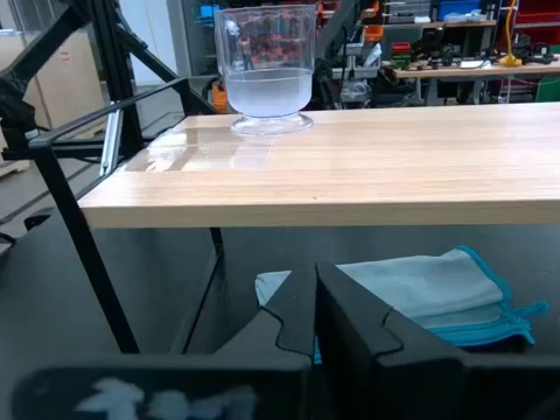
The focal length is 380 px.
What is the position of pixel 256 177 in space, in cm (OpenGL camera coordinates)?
(-1.3, 1.8, -20.7)

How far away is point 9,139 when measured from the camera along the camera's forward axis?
0.76 m

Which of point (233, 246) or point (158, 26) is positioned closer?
point (233, 246)

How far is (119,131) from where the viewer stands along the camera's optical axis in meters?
0.71

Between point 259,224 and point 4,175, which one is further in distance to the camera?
point 4,175

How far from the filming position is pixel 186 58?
14.053ft

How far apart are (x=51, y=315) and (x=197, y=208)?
24.2cm

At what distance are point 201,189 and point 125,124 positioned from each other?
24.40 inches

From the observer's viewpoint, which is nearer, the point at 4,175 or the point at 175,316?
the point at 175,316

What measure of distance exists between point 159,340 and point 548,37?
397.0 cm

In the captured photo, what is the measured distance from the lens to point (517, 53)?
2.27m

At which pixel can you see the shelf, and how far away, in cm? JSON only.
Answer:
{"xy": [403, 169], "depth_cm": 20.7}

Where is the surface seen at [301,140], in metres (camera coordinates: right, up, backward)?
(0.015, 0.049, -0.265)

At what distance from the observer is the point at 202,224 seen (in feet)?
0.60

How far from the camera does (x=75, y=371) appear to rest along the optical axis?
0.03 m

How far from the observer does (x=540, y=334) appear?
288 millimetres

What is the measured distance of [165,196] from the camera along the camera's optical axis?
191mm

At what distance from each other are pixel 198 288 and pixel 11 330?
0.529 feet
